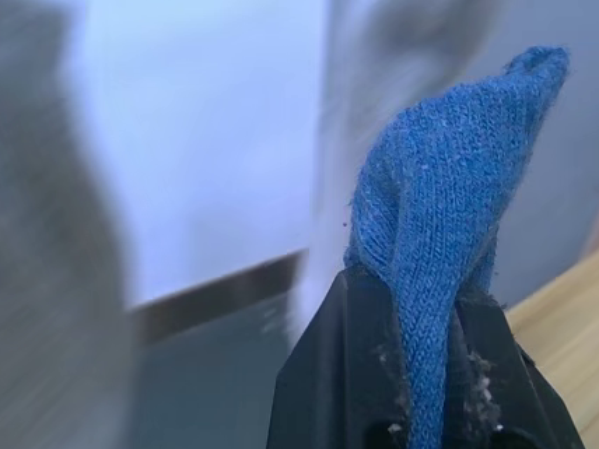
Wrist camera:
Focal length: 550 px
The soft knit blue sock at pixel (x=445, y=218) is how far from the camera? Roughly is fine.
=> About 75 mm.
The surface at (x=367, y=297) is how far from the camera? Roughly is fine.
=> About 74 mm.
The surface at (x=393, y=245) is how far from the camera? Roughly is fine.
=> About 81 mm.
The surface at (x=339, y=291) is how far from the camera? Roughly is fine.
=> About 77 mm.
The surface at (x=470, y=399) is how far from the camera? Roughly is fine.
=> About 61 mm.
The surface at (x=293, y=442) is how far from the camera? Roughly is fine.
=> About 59 mm.
